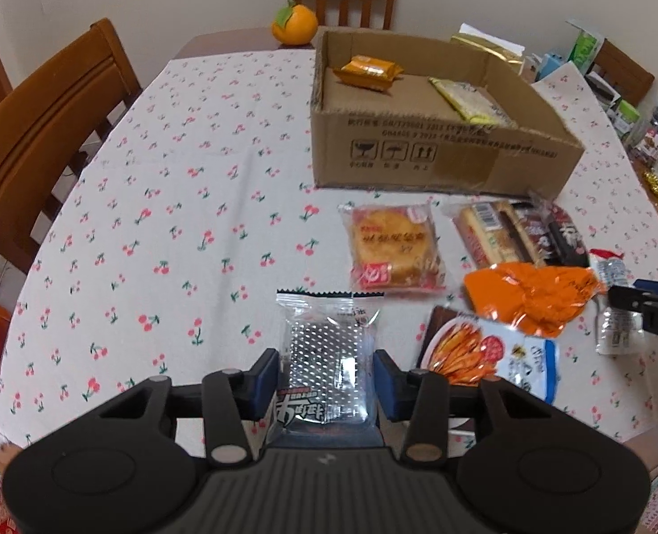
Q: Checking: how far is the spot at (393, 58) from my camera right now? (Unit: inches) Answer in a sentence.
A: Seen from the camera, the spot at (393, 58) lies at a depth of 15.2 inches.
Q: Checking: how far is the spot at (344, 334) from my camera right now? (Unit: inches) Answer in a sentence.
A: Seen from the camera, the spot at (344, 334) lies at a depth of 5.9 inches.
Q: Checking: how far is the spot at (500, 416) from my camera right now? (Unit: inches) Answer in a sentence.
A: Seen from the camera, the spot at (500, 416) lies at a depth of 2.7 inches.
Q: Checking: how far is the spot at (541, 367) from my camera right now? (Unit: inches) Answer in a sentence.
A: Seen from the camera, the spot at (541, 367) lies at a depth of 7.0 inches.
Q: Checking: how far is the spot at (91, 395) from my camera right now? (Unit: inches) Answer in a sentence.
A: Seen from the camera, the spot at (91, 395) lies at a depth of 6.7 inches.
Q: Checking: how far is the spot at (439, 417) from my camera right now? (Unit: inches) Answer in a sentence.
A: Seen from the camera, the spot at (439, 417) lies at a depth of 2.8 inches.
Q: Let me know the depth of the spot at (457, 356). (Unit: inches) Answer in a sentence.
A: From the viewpoint of this photo, the spot at (457, 356) is 7.3 inches away.
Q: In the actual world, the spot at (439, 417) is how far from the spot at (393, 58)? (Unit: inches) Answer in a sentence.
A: Measured point to point, the spot at (439, 417) and the spot at (393, 58) are 17.9 inches apart.
